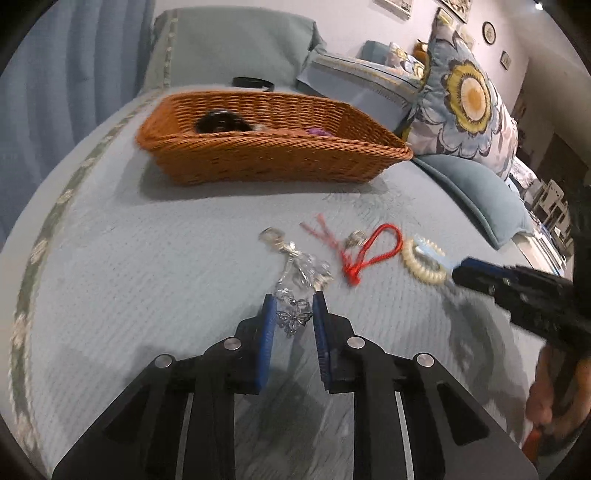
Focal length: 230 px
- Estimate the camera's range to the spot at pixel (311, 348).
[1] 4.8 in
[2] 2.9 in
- 1
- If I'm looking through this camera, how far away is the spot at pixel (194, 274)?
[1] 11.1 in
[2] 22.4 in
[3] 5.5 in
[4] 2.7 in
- 3
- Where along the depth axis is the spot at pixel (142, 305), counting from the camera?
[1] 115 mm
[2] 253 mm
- 1
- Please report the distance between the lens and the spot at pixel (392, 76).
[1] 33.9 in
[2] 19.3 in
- 2
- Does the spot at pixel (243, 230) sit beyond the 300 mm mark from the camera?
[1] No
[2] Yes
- 1
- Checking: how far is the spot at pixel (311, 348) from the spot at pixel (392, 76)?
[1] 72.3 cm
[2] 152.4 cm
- 1
